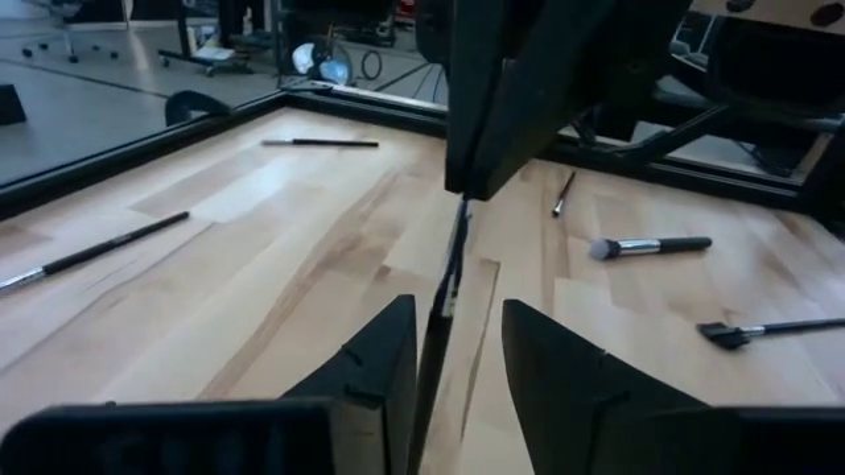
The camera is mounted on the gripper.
- Were the dark handle at pixel (86, 255) and the silver ferrule at pixel (631, 246) swapped, would the camera then see the dark handle at pixel (86, 255) to the left or right of the silver ferrule at pixel (631, 246)?
- Right.
- Sliding the dark handle at pixel (86, 255) straight sideways in the image until it meets the silver ferrule at pixel (631, 246), which direction would it travel: right or left?
- Right.
